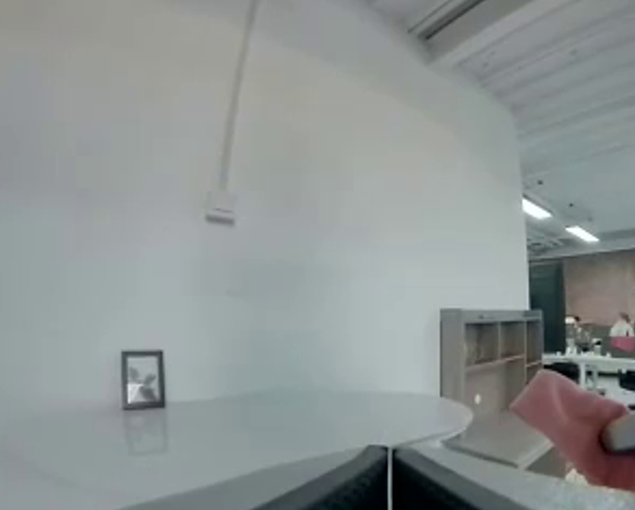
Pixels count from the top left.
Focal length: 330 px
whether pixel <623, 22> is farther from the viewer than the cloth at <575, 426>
yes
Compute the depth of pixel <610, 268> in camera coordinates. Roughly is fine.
approximately 4.37 meters
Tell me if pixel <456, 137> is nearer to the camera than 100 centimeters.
no
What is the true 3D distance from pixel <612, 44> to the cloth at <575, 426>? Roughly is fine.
approximately 2.40 meters
